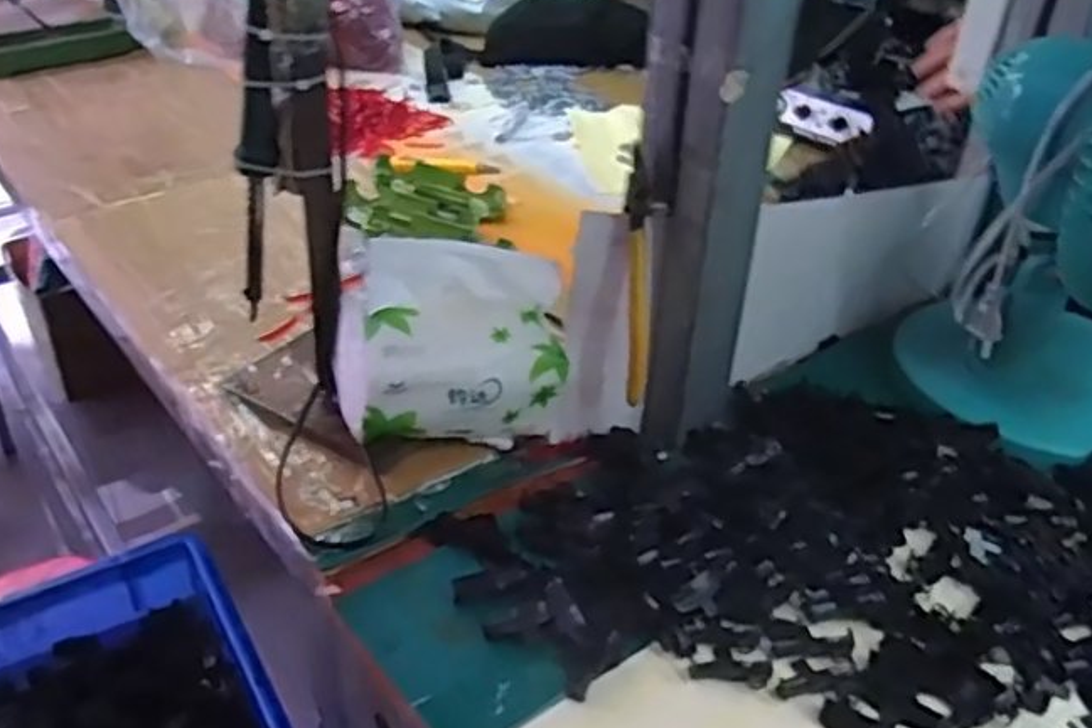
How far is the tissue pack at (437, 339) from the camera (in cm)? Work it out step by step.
Opposite edges: (335, 361), (569, 361)
Actual span across the line of sight ≈ 14.9 cm
Span in pixels = 569 - 335 = 234 px
Focal length ≈ 970 px
Depth = focal length * actual span / span in pixels = 970 * 14.9 / 234 = 61.8 cm
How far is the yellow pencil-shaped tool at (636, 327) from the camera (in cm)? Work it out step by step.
Opposite edges: (640, 226), (636, 407)
Actual span across the line of sight ≈ 10.9 cm
Span in pixels = sqrt((640 - 636)^2 + (407 - 226)^2) = 181 px
Depth = focal length * actual span / span in pixels = 970 * 10.9 / 181 = 58.4 cm
